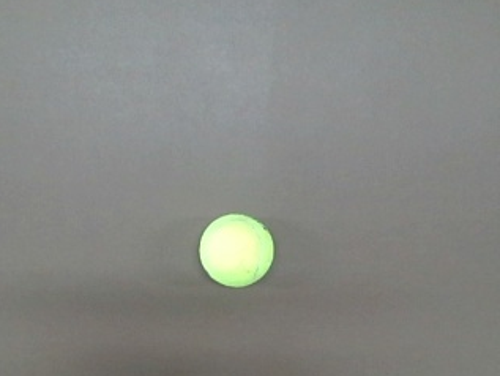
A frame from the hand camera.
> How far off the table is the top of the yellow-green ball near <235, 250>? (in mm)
~43 mm
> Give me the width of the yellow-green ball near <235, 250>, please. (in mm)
~64 mm
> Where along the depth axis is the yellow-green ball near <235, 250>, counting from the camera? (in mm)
~531 mm
